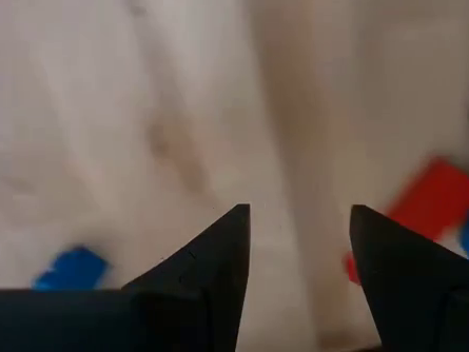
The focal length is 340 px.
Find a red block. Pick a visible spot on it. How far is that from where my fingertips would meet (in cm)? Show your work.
Where the fingertips would meet: at (298, 225), depth ≈ 11.0 cm
Red block: at (438, 199), depth ≈ 16.8 cm
Forward = object depth − fingertip depth = 16.8 − 11.0 = 5.8 cm
Right of the fingertips ≈ 7.5 cm
Down from the fingertips ≈ -0.2 cm
Straight-line distance = √(forward² + right² + down²) = √(5.8² + 7.5² + (-0.2)²) = 9.5 cm
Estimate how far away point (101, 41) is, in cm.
14.6
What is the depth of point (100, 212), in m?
0.173
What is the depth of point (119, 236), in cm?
17.8
